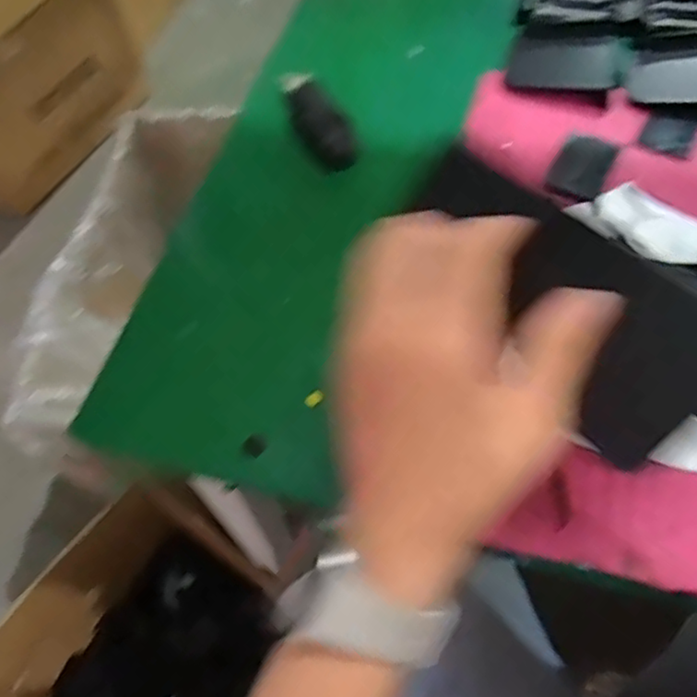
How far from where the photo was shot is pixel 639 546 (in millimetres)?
288

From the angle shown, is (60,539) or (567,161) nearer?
(567,161)

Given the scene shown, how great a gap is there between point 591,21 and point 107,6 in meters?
1.304

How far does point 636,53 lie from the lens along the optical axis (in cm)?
45.0

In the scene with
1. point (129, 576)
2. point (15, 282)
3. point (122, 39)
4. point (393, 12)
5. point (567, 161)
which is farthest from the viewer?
point (122, 39)

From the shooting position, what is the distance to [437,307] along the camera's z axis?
225 mm

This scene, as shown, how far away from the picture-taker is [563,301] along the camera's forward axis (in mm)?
238

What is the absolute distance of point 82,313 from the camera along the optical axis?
0.893m

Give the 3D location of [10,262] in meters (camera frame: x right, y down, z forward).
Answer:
(-0.697, -0.178, 1.320)

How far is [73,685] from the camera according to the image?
3.182 feet

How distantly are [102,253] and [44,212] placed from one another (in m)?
0.518

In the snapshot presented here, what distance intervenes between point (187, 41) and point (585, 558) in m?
1.879

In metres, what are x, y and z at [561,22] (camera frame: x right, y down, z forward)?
(0.150, -0.230, 0.452)

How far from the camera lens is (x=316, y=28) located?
0.589 m

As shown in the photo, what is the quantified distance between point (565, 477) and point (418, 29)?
441 mm

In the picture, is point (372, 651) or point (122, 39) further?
point (122, 39)

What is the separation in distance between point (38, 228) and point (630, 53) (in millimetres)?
1226

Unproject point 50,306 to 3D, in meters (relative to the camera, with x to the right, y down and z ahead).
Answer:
(-0.401, -0.056, 0.860)

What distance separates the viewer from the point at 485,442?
0.721 ft

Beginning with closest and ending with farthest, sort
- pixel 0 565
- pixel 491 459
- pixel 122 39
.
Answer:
pixel 491 459 < pixel 0 565 < pixel 122 39

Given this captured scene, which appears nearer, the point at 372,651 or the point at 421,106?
the point at 372,651

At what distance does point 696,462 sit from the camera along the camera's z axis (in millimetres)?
301

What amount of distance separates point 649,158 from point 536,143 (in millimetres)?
70
